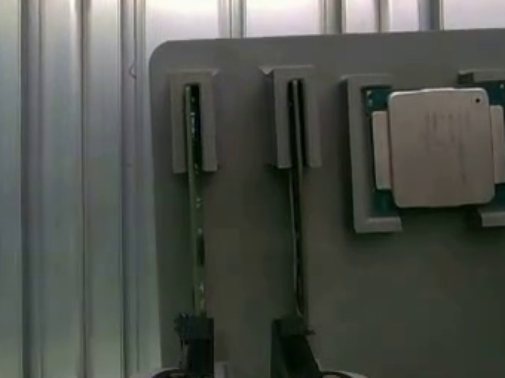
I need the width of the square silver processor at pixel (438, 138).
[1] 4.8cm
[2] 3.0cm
1
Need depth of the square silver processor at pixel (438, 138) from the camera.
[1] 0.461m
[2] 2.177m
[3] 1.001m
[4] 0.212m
4
